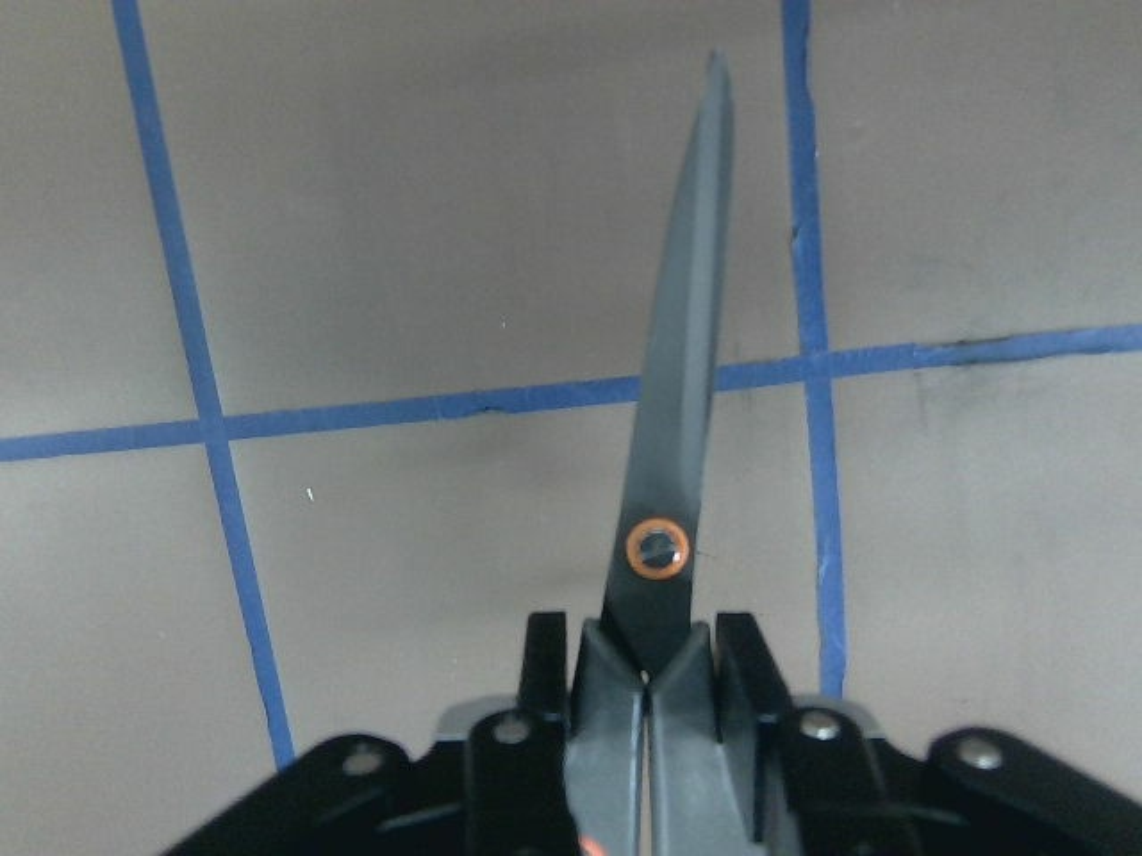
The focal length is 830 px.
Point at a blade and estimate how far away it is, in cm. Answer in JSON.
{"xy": [645, 610], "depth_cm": 14.3}
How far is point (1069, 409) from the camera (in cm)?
31.0
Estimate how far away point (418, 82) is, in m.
0.301
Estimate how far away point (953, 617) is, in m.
0.325
